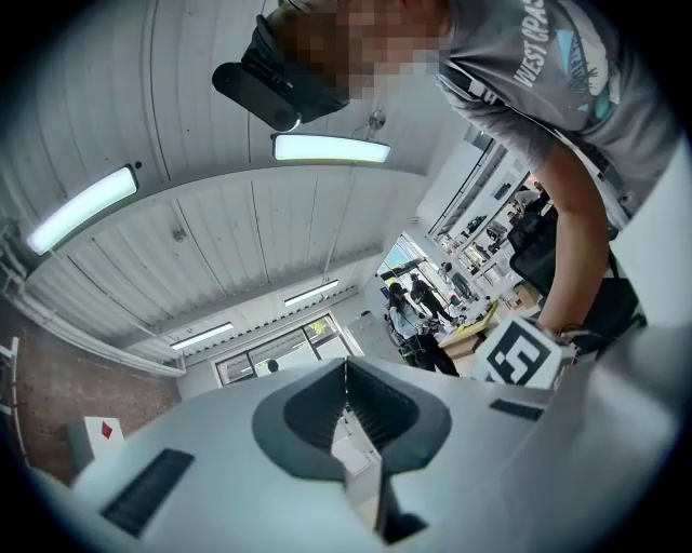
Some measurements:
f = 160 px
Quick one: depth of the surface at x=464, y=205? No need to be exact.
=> around 2.1 m
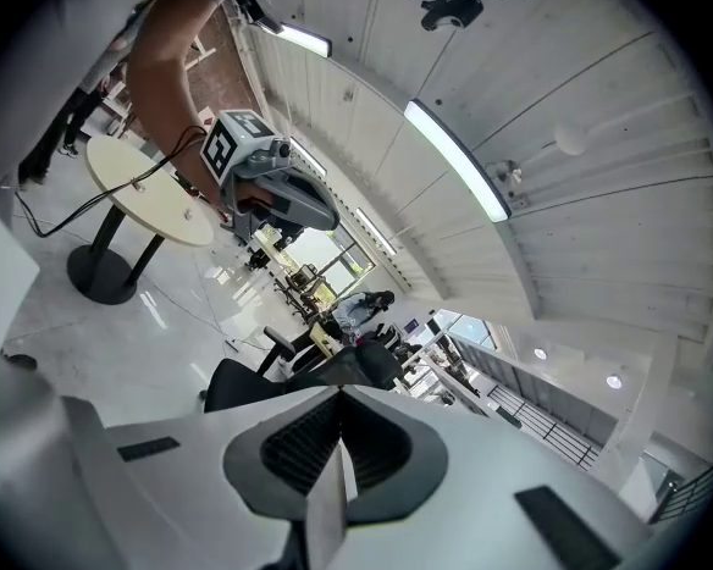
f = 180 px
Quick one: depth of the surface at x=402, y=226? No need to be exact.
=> around 3.6 m
